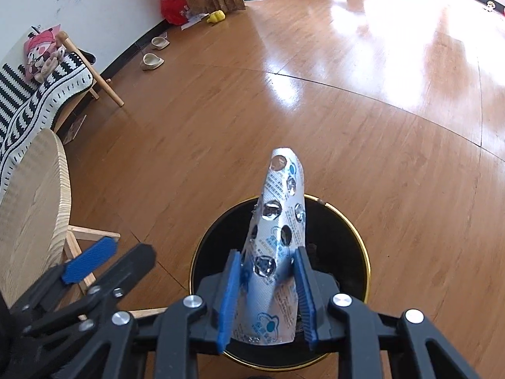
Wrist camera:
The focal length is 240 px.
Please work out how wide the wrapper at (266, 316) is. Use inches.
1.1
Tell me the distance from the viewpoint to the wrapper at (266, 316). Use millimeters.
104
